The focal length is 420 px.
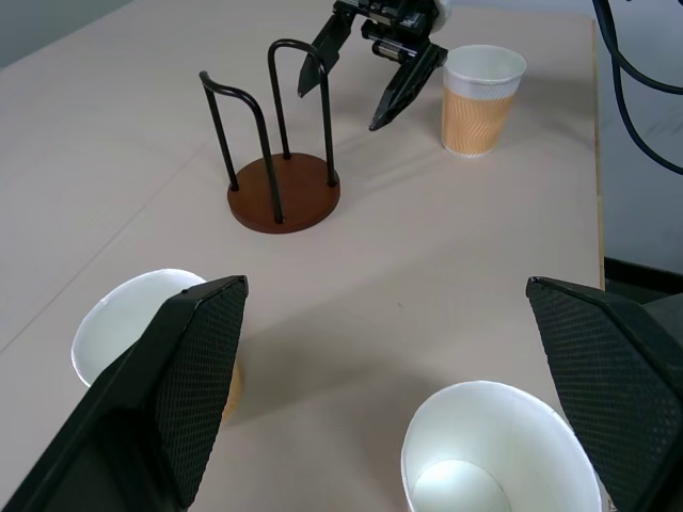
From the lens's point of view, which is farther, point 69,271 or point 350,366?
point 69,271

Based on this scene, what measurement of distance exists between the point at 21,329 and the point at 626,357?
1.278 feet

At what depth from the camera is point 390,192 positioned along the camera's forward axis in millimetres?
386

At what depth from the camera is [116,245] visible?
14.51 inches

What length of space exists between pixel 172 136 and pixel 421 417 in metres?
0.424

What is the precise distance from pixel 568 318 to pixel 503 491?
0.180 m

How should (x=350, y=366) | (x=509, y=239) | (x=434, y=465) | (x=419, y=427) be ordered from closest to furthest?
(x=419, y=427)
(x=434, y=465)
(x=350, y=366)
(x=509, y=239)

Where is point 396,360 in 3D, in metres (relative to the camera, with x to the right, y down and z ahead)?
(0.036, 0.068, 0.283)

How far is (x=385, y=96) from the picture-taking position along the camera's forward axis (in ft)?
1.026

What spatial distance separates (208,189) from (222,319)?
34.5cm

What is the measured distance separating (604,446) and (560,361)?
1.9 centimetres

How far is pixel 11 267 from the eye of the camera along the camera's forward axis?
36.1 centimetres

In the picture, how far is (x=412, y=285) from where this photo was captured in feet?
1.047

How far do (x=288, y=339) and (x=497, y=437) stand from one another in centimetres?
15.4

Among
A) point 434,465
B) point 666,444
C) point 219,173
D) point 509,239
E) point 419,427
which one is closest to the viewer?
point 666,444

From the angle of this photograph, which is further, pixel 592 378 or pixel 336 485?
pixel 336 485

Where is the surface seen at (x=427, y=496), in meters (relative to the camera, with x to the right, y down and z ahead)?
(0.046, 0.130, 0.226)

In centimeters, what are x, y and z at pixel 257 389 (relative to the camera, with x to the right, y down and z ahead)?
(-5.6, 8.7, 27.7)

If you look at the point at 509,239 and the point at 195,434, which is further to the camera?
the point at 509,239

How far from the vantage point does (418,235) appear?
1.150 feet

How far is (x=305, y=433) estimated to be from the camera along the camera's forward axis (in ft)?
0.842

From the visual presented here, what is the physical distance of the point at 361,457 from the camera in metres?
0.246

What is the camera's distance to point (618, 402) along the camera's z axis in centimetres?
7.0
